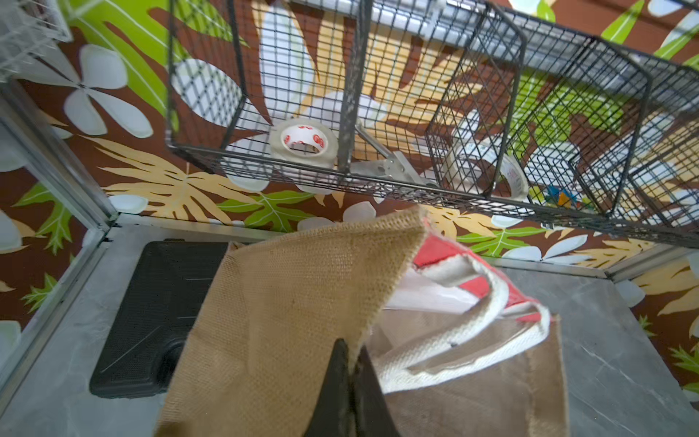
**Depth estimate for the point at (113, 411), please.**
It's 307 mm away.

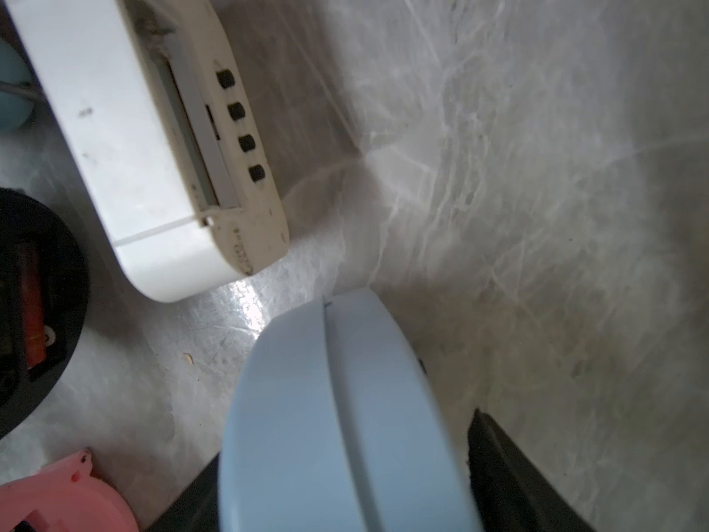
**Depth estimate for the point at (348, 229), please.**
It's 124 mm away.

